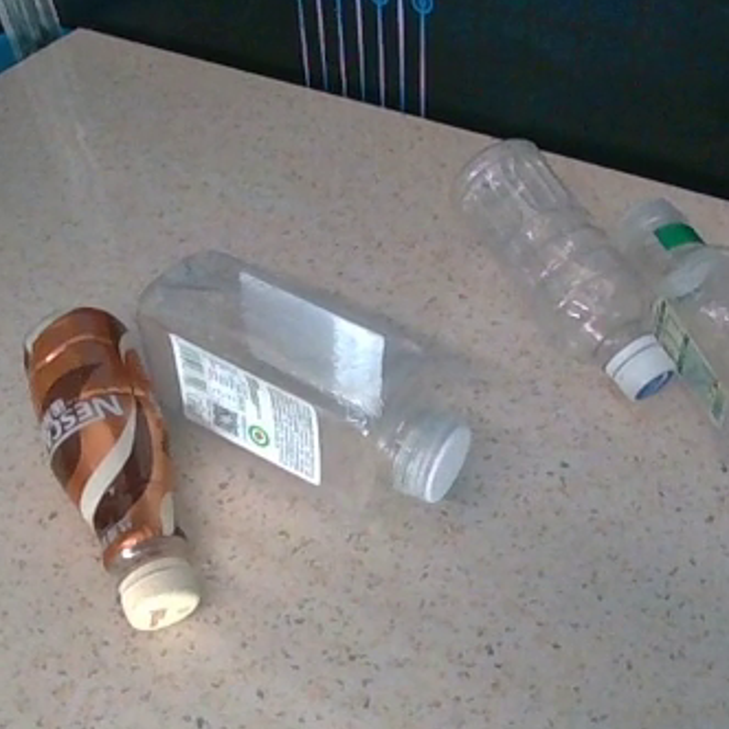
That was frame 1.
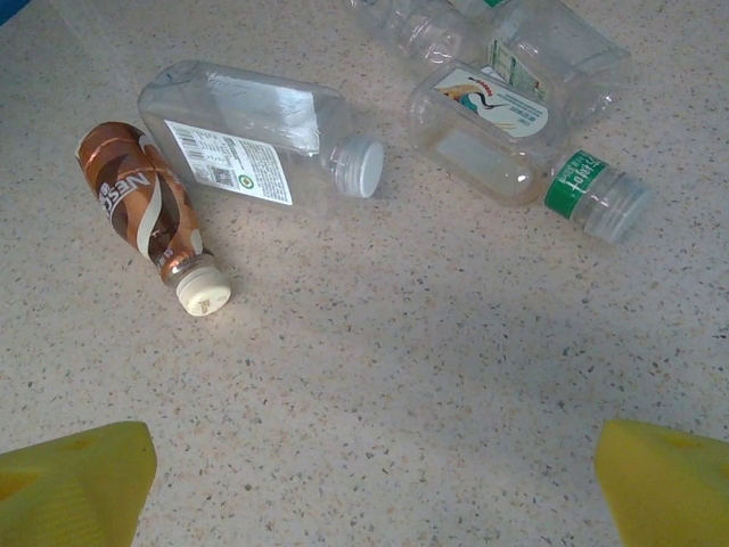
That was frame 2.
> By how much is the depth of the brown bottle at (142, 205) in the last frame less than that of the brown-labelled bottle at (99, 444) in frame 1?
9.2 cm
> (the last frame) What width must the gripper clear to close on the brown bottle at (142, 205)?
5.1 cm
